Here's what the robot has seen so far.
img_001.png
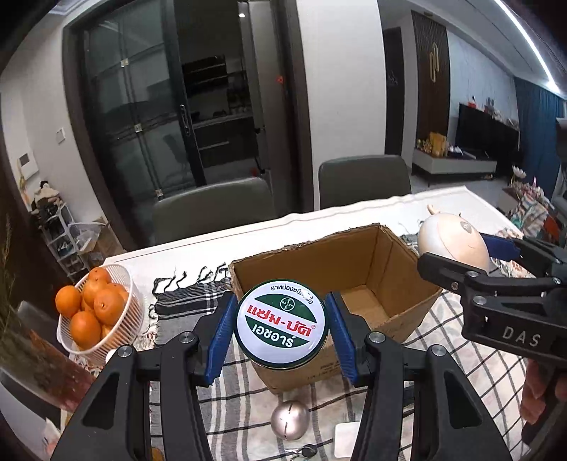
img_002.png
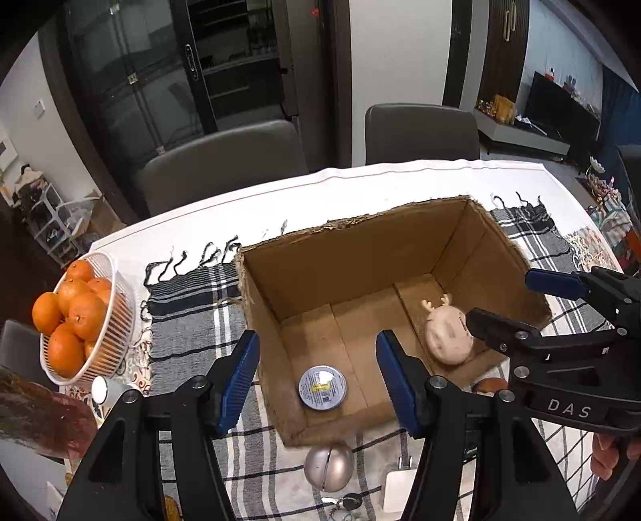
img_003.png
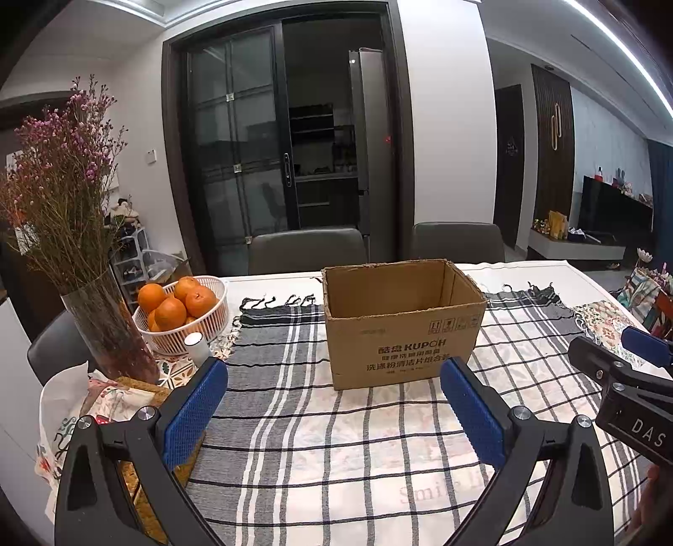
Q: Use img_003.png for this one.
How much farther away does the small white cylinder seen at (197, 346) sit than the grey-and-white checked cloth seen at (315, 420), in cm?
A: 6.7
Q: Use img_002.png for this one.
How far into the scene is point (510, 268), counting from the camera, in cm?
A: 18.0
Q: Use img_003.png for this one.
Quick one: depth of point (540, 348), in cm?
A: 39.9
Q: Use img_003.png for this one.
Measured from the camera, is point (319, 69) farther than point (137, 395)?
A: Yes.
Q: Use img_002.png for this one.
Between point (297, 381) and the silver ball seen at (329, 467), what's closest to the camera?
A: silver ball seen at (329, 467)
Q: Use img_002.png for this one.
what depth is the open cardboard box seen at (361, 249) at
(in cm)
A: 22.8
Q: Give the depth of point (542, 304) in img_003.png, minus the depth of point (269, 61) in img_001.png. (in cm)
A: -56.7
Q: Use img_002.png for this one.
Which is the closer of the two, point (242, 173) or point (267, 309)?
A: point (267, 309)
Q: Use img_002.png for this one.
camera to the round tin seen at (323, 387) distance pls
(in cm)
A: 23.3
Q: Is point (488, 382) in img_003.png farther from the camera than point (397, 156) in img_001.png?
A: No.
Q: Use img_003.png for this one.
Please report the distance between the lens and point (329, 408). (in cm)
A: 36.3
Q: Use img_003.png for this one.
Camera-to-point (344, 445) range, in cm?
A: 30.5
